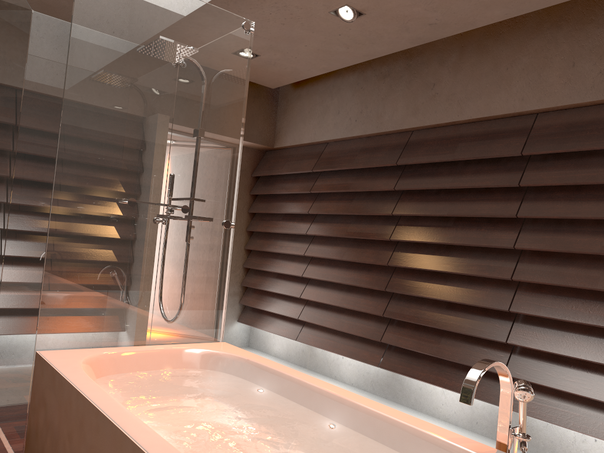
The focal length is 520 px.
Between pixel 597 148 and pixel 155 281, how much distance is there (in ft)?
7.94

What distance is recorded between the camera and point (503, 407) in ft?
5.10

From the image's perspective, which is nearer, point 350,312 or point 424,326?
point 424,326

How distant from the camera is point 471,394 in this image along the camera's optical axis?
4.64 feet

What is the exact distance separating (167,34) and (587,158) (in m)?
2.35

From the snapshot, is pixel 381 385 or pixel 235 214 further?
pixel 381 385

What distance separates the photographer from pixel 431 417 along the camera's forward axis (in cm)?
365

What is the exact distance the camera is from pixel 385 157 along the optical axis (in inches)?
160

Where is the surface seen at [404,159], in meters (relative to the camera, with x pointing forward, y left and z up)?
(3.88, -0.76, 0.50)

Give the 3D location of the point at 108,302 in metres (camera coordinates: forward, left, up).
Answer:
(2.35, 0.87, -0.34)

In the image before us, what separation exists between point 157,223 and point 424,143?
2173 millimetres

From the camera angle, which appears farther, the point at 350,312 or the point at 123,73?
the point at 350,312

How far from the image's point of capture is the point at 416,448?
161 cm

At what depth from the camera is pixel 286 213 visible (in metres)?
5.08

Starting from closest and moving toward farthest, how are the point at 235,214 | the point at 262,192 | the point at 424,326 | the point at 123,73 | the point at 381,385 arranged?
the point at 123,73
the point at 235,214
the point at 424,326
the point at 381,385
the point at 262,192

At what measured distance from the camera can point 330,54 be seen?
3.97 meters

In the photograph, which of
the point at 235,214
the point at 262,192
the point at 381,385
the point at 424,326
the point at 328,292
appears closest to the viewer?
the point at 235,214

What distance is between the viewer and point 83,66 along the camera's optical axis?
88.7 inches

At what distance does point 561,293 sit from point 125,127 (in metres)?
2.49

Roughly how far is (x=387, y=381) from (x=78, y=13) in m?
3.19

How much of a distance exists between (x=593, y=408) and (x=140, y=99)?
2.79 m

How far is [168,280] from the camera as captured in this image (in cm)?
253

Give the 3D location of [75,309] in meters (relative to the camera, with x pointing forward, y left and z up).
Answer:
(2.26, 0.98, -0.36)
